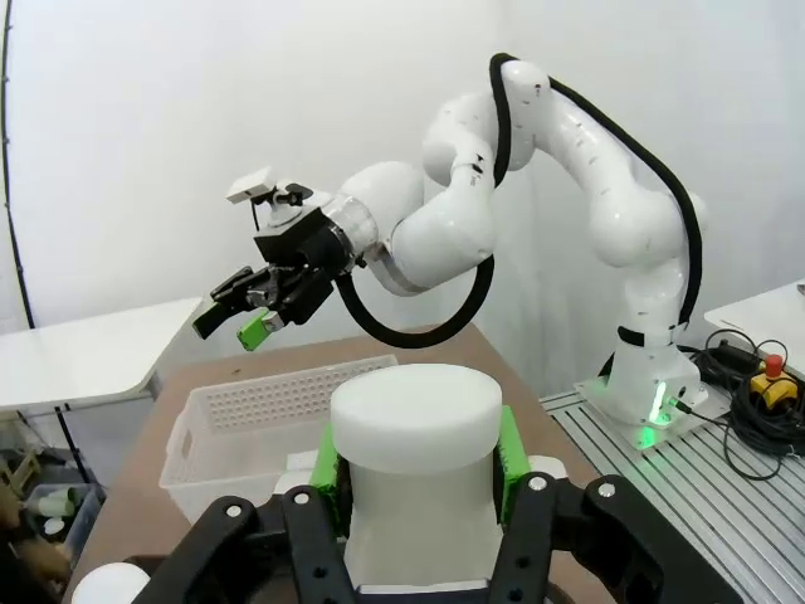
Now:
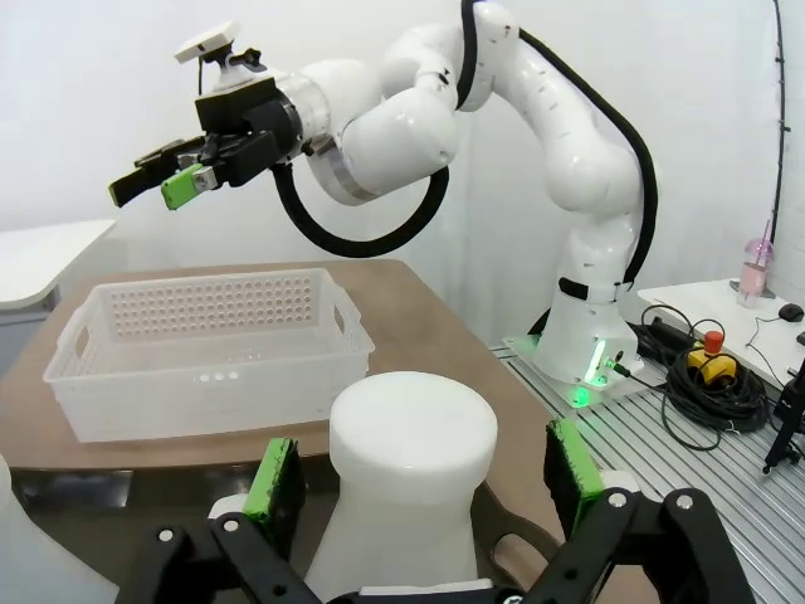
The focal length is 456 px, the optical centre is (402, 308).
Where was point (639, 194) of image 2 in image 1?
[683, 237]
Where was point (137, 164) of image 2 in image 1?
[214, 297]
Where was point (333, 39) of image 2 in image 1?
[381, 101]
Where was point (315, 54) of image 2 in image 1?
[366, 118]
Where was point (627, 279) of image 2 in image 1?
[681, 320]
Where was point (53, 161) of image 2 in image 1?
[133, 248]
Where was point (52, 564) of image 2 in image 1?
out of view
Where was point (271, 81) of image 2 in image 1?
[317, 210]
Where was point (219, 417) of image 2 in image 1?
hidden
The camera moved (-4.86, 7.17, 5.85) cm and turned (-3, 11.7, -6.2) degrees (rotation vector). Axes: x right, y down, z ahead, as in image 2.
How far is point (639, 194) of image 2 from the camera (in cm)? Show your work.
In image 1: (683, 237)
Lens distortion: too large to triangulate
Depth by eye ~ 61.3 cm
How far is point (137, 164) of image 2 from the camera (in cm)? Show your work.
In image 1: (214, 297)
Lens distortion: too large to triangulate
Depth by eye ~ 36.2 cm
